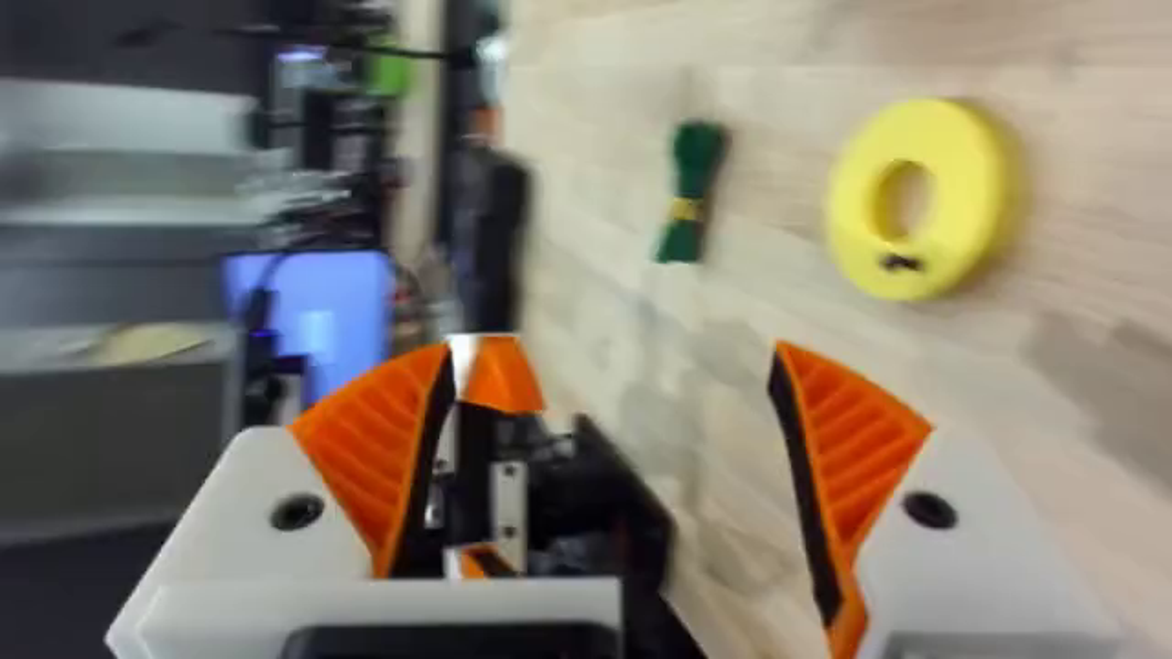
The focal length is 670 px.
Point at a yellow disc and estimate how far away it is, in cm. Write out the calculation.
Position in the image: (929, 134)
Edges: (919, 99), (919, 299)
Size in the image = 299 − 99 = 200 px
Actual size ≈ 8.7 cm
Depth = focal length × actual size / size in the image = 670 × 8.7 / 200 = 29.1 cm
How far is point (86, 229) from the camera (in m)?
3.908
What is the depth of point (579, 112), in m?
0.680
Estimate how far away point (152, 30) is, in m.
3.881
